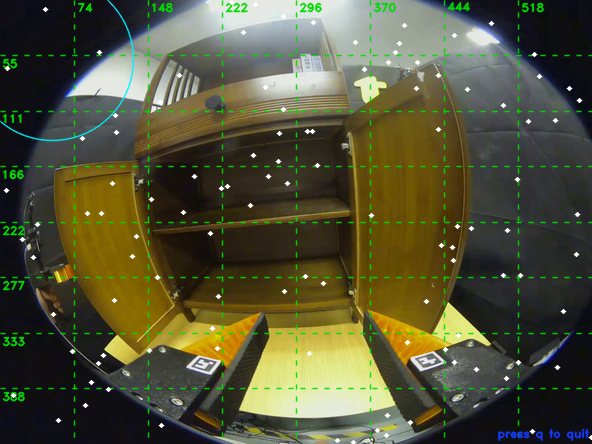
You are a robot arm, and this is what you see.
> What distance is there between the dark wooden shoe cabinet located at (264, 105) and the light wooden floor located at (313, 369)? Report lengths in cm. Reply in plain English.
About 68.8cm.
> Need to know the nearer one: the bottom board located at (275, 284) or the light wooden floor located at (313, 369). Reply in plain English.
The closer one is the light wooden floor.
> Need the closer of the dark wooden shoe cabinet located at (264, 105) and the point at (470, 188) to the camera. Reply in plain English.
Pretty sure it's the point at (470, 188).
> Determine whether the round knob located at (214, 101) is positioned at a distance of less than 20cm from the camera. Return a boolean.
False
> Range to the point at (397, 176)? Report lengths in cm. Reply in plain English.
The camera is 22.2cm from the point at (397, 176).
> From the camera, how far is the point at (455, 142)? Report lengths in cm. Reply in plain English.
I'd say 10.7cm.
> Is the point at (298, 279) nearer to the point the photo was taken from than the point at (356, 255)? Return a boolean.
False
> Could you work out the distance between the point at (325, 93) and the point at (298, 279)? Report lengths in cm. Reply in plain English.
roughly 59.8cm
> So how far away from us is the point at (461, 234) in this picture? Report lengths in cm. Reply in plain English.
Its depth is about 12.2cm.
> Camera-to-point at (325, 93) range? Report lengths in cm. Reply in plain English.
Estimated at 32.3cm.
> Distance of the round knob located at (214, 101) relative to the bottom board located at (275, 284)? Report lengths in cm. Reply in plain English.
That's roughly 59.3cm.
